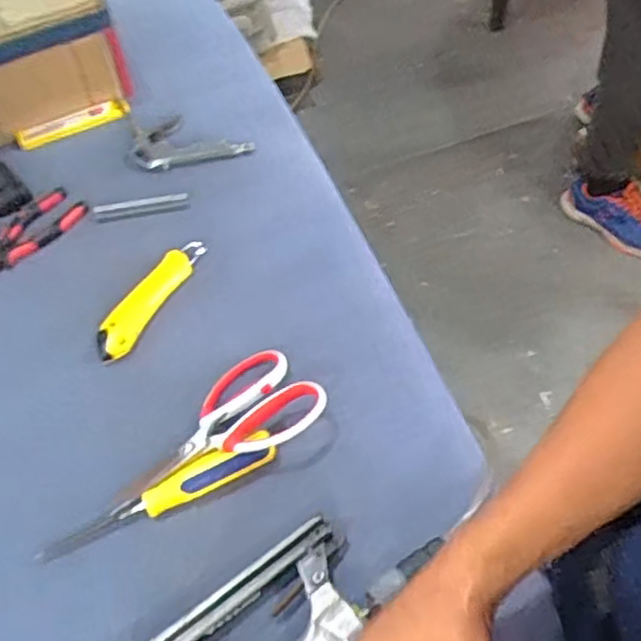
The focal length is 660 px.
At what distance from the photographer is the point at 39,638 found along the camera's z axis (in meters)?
0.487

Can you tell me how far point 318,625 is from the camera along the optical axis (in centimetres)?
46.9

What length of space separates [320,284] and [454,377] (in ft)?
2.659

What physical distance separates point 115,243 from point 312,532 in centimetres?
37.8

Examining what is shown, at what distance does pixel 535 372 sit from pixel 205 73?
985 mm

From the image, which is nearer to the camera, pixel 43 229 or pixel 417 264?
pixel 43 229

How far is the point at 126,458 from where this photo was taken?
0.599m

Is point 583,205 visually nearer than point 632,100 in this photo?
No

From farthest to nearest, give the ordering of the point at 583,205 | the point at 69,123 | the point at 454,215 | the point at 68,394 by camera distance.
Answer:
the point at 454,215 → the point at 583,205 → the point at 69,123 → the point at 68,394

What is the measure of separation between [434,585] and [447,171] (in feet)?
5.164

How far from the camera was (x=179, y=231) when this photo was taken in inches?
28.31

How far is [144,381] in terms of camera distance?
621mm

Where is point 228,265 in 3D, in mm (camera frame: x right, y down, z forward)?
(-97, -57, 691)

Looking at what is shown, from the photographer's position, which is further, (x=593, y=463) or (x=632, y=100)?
(x=632, y=100)

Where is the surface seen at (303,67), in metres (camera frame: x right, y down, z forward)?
(-0.053, -0.775, 2.019)

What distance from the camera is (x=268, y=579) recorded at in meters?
0.499

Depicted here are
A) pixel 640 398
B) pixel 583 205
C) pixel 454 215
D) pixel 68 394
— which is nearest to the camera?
pixel 640 398

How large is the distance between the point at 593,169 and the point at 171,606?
1306 mm

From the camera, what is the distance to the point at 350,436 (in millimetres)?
579

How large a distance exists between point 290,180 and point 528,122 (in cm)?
130.3

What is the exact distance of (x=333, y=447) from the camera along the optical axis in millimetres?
572

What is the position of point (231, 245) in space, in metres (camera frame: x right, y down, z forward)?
(-0.096, -0.080, 0.707)

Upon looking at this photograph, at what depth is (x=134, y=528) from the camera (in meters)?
0.531
